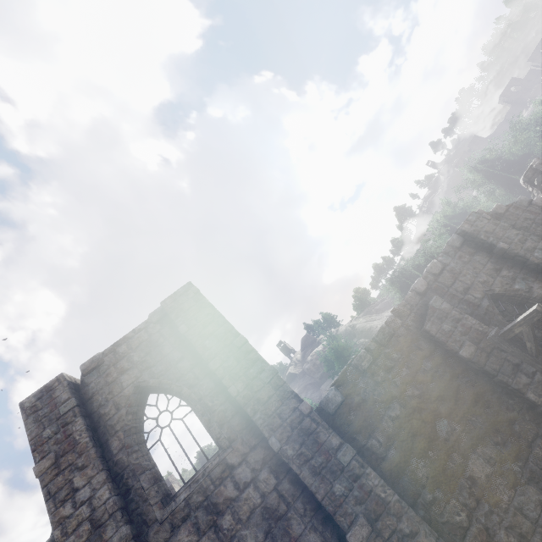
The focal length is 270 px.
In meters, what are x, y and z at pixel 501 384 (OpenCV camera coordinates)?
(6.15, 3.01, 7.22)

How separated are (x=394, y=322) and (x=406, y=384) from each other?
6.19ft

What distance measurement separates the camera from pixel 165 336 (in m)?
9.05

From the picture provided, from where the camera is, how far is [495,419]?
6.87m

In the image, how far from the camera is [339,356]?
4025 cm

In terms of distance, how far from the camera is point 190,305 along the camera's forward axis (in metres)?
9.33

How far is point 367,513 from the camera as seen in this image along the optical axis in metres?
5.78

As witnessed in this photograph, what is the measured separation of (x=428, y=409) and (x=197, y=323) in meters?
7.02

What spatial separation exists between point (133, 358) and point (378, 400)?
7493mm

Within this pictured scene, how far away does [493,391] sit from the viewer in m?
7.25

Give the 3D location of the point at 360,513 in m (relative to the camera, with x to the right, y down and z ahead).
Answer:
(1.91, 5.18, 5.79)

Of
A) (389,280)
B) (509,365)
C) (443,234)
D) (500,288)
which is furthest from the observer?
(389,280)

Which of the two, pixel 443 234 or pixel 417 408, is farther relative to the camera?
pixel 443 234

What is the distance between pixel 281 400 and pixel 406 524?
3.51 metres

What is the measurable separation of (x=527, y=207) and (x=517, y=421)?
28.8 ft

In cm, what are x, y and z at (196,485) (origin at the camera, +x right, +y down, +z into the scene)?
(-181, 519, 655)

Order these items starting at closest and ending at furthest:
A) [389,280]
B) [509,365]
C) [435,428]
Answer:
[435,428]
[509,365]
[389,280]

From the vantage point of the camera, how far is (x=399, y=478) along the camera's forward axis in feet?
20.8

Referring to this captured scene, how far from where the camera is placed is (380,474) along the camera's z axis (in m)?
6.42

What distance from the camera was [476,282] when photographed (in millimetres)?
9242

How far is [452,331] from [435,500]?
4218mm

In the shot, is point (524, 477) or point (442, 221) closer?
point (524, 477)

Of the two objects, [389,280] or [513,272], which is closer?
[513,272]
